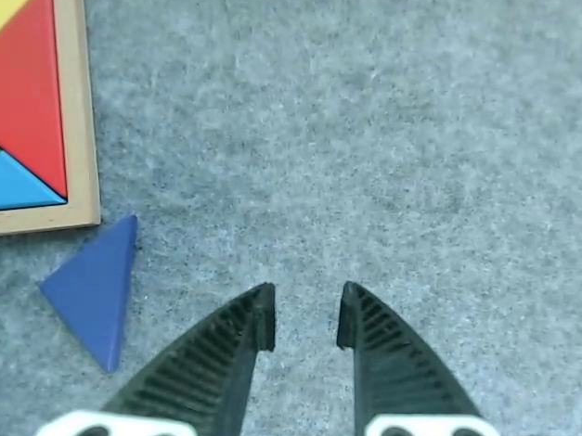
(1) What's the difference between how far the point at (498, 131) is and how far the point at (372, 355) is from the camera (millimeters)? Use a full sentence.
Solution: The depth offset of the point at (498, 131) relative to the point at (372, 355) is 98 mm.
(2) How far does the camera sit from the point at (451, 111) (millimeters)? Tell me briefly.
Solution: The depth at the point at (451, 111) is 193 mm.
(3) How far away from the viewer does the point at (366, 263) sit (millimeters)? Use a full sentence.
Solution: The range from the camera to the point at (366, 263) is 186 mm.
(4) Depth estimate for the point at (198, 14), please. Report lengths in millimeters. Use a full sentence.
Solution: The point at (198, 14) appears at a camera distance of 194 mm.
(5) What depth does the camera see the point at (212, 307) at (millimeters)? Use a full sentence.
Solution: From where the picture was taken, the point at (212, 307) is about 183 mm away.
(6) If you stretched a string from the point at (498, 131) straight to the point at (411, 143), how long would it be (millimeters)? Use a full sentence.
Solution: The segment joining the point at (498, 131) and the point at (411, 143) has a length of 41 mm.
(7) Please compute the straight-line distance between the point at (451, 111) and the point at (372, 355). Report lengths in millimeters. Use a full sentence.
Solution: The real-world distance between the point at (451, 111) and the point at (372, 355) is approximately 139 mm.
